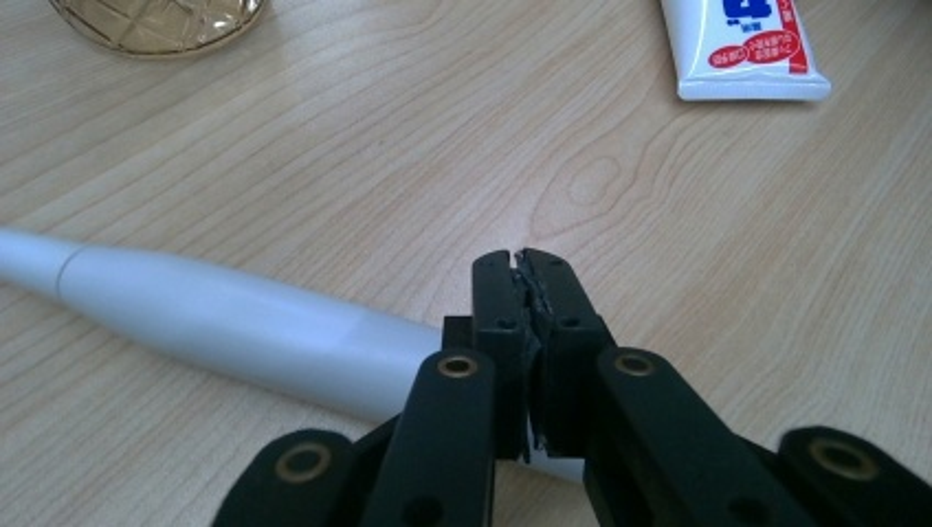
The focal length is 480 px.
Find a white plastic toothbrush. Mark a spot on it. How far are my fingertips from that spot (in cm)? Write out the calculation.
Where the fingertips would meet: at (507, 295), depth ≈ 11.4 cm
White plastic toothbrush: at (220, 323), depth ≈ 11.4 cm
Forward = object depth − fingertip depth = 11.4 − 11.4 = 0.0 cm
Right of the fingertips ≈ -6.8 cm
Down from the fingertips ≈ 0.7 cm
Total distance = √(forward² + right² + down²) = √(0.0² + (-6.8)² + 0.7²) = 6.8 cm
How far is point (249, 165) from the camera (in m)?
0.151
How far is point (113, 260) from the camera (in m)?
0.121
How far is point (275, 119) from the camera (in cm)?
16.0
